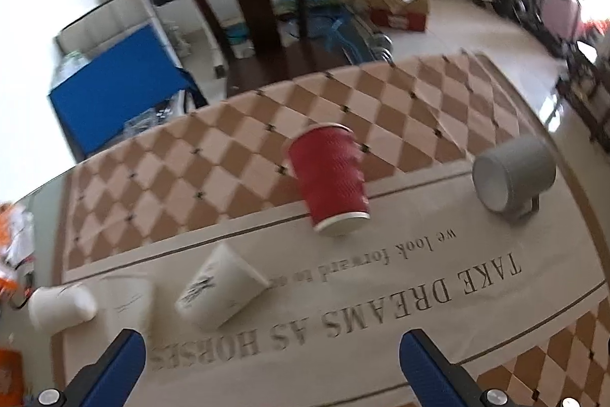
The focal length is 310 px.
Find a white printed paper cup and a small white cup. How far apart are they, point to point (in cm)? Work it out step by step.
White printed paper cup: at (220, 287), depth ≈ 32.5 cm
Small white cup: at (61, 307), depth ≈ 37.0 cm
Difference across the image ≈ 25.7 cm
Depth difference = 37.0 − 32.5 = 4.5 cm
Straight-line distance = √(difference across the image² + depth difference²) = √(25.7² + 4.5²) = 26.1 cm
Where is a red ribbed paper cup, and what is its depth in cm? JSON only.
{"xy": [328, 176], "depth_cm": 33.7}
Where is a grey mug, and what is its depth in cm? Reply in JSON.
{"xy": [512, 173], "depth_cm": 28.1}
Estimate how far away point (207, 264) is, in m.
0.333
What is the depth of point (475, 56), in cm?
45.4
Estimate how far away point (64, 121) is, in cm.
88.6
